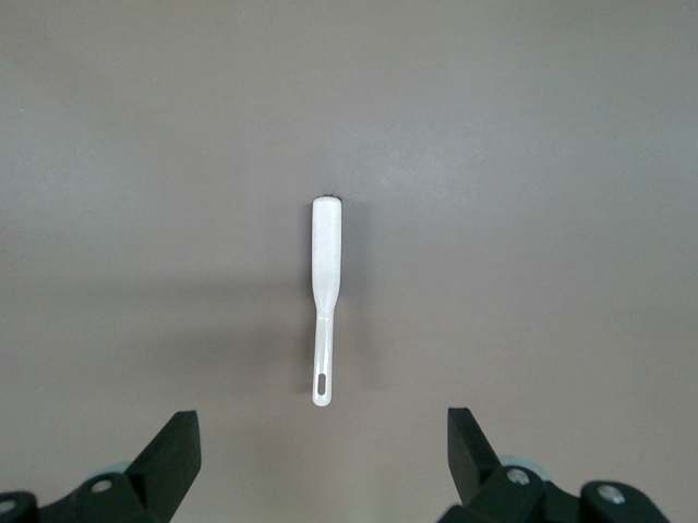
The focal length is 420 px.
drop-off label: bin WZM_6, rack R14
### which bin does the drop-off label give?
The label gives bin WZM_6.

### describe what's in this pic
A slim white handle-shaped object with a slot near one end lies on a plain grey surface, with two black gripper fingers at the bottom edge.

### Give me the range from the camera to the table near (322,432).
0.647 m

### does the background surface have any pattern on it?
No, it looks plain and slightly glossy, with only soft shadows and reflections.

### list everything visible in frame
A white handle-like object, two black gripper fingers with screws, and a grey surface.

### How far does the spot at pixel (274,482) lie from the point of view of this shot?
0.657 m

